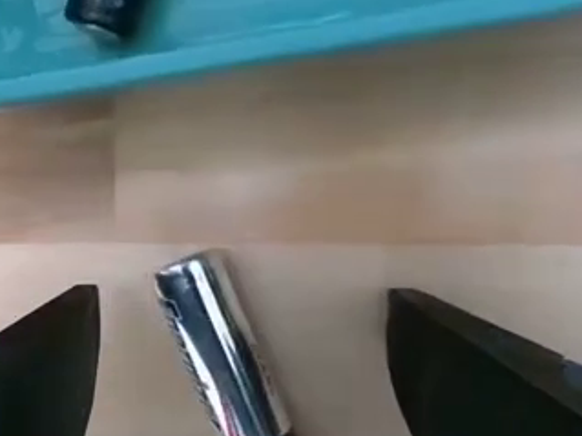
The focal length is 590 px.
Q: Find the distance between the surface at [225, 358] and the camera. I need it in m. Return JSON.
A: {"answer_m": 0.111}
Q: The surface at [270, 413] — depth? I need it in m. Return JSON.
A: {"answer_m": 0.113}
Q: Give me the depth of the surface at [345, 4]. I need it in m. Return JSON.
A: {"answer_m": 0.113}
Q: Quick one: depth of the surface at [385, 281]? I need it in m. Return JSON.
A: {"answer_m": 0.116}
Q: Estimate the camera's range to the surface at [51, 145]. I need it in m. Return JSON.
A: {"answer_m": 0.118}
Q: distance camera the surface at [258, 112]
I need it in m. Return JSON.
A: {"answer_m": 0.116}
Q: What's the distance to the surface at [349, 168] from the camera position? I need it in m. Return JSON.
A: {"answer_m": 0.115}
